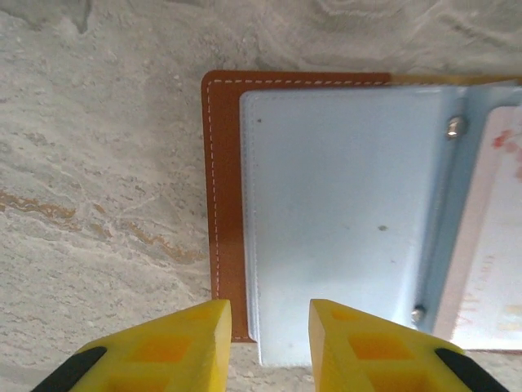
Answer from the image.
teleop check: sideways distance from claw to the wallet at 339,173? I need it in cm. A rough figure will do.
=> 2 cm to the right
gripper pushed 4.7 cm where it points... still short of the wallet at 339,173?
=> no
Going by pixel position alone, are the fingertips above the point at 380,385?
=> yes
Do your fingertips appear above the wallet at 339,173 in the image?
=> no
